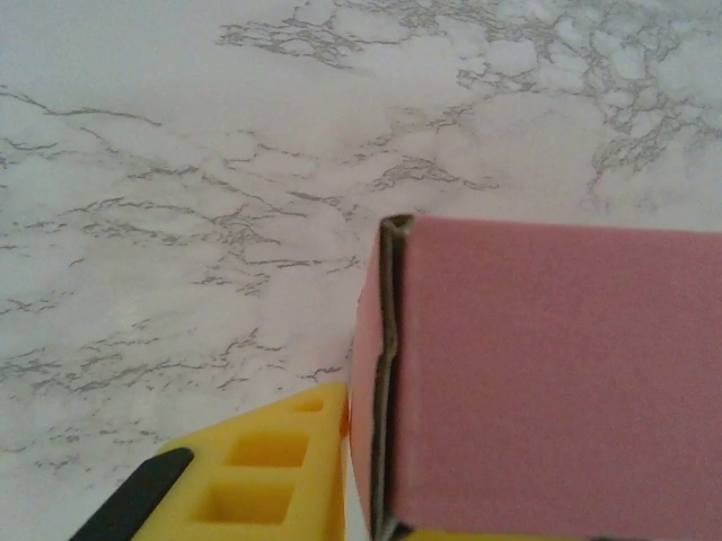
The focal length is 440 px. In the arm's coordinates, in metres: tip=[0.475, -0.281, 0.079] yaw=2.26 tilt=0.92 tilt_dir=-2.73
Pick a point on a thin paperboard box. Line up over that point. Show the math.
Thin paperboard box: at (537, 371)
Where the gripper would land: (364, 406)
Error right in the image ≈ 0.005 m
Error up in the image ≈ 0.002 m
Image right, in the arm's axes = (cos(yaw), sin(yaw)) = (cos(2.26), sin(2.26)) = (-0.636, 0.772)
Image up, in the arm's axes = (-sin(yaw), cos(yaw)) = (-0.772, -0.636)
Move = error right · image right + error up · image up = 0.005 · (-0.636, 0.772) + 0.002 · (-0.772, -0.636) = (-0.005, 0.003) m
Target = tip + move = (0.475, -0.281) + (-0.005, 0.003) = (0.470, -0.278) m
Length of the move = √((-0.005)² + 0.003²) = 0.006 m
Lined up before moving (within 0.02 m)? 0.006 < 0.02, so yes
